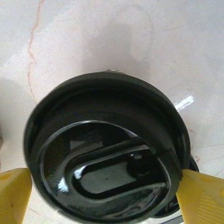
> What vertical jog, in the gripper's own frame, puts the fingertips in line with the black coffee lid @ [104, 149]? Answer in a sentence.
For the arm to point straight at the black coffee lid @ [104, 149], its up/down shift in the gripper's own frame is 2.0 centimeters up.
